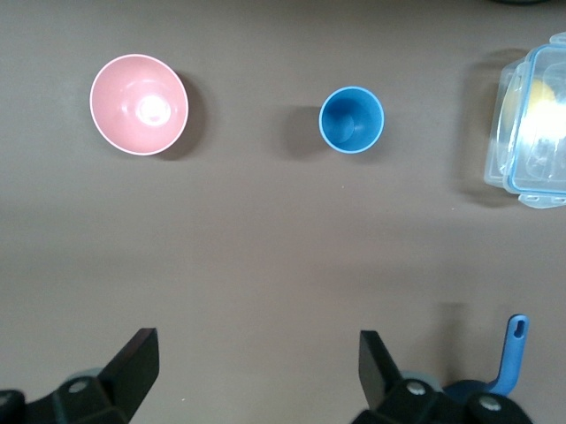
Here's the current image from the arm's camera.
**Question:** Tell me if the point at [263, 22] is nearer to the camera than 60 cm. (Y/N)
**Answer:** Y

**Question:** What distance is there between the point at [263, 22] and the point at [89, 364]?
**Answer:** About 64.3 cm

**Question:** please estimate depth for the point at [282, 263]
**Answer:** About 57.8 cm

**Question:** What depth does the camera see the point at [417, 215] at?
**Answer:** About 57.0 cm

**Question:** Distance from camera to the point at [542, 326]: does it exceed 100 cm? (Y/N)
**Answer:** N

